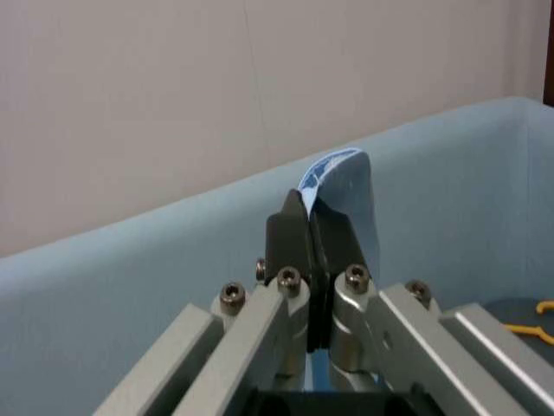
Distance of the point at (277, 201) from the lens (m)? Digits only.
0.589

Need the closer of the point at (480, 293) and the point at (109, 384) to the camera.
point at (109, 384)

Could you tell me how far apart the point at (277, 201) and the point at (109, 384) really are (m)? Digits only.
0.435

